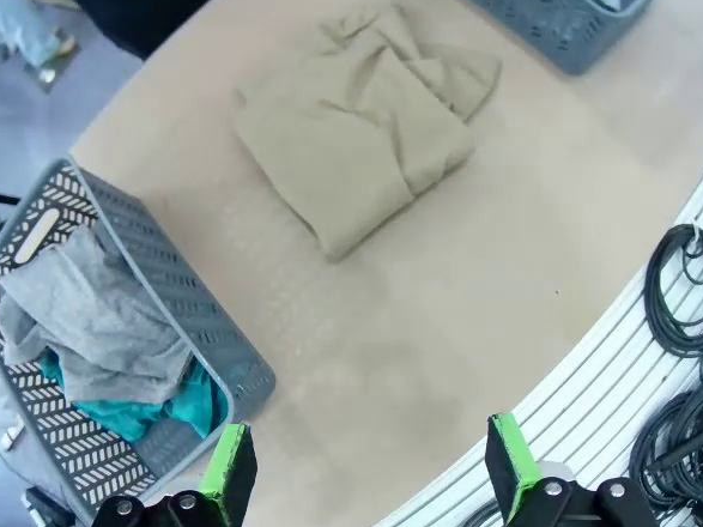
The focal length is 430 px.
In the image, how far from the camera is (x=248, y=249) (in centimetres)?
43.3

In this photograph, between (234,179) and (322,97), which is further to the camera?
(234,179)

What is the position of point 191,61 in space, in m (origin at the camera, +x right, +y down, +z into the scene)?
(-0.198, -0.250, 0.473)

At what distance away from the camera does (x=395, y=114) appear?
38.3 centimetres

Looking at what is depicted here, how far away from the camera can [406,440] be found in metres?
0.391

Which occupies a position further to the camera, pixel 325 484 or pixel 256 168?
pixel 256 168

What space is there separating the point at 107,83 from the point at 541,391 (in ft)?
6.266

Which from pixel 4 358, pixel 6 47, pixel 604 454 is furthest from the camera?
pixel 6 47

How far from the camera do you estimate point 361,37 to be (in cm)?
41.5

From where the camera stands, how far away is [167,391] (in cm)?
37.0

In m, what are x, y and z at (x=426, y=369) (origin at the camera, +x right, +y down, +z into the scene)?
(0.071, 0.099, 0.395)

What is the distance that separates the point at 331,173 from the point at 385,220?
0.239ft

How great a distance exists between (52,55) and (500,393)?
2.248 m

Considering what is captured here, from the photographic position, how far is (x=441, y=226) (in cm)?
40.6

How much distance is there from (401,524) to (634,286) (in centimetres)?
44.8

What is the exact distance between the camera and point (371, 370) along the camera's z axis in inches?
15.84

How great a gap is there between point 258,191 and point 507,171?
252 millimetres

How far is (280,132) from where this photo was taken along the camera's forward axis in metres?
0.399

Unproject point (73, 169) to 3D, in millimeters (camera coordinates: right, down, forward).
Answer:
(-278, -94, 366)

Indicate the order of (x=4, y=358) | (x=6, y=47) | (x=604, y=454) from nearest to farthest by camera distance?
1. (x=4, y=358)
2. (x=604, y=454)
3. (x=6, y=47)

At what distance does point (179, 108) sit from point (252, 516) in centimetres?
47.2

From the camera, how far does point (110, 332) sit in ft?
1.144

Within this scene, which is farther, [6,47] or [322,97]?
[6,47]
